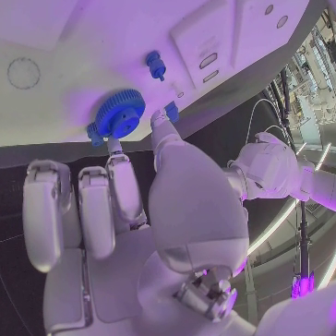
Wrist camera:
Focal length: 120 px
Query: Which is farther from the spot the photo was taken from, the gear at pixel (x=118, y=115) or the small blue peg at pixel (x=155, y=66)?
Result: It would be the gear.
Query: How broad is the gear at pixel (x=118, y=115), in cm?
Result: The gear at pixel (x=118, y=115): about 4.2 centimetres.
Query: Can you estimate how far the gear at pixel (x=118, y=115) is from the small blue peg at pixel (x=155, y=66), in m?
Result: approx 0.056 metres
